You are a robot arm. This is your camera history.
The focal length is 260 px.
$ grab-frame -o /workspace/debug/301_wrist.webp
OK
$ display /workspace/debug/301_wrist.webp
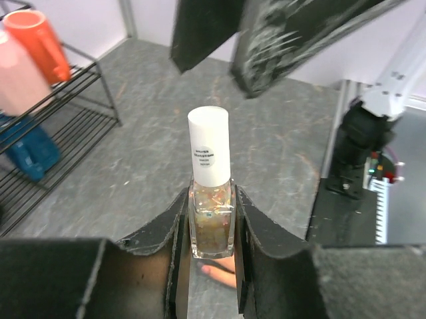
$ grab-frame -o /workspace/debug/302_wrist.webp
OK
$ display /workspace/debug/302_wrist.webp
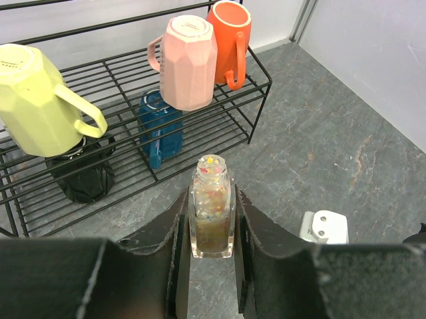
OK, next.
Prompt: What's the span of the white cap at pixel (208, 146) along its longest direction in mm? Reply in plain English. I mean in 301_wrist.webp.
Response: 34 mm, roughly.

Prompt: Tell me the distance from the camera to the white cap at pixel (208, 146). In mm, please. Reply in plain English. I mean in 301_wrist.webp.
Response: Somewhere near 102 mm.

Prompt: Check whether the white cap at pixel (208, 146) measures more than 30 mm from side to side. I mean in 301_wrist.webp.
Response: no

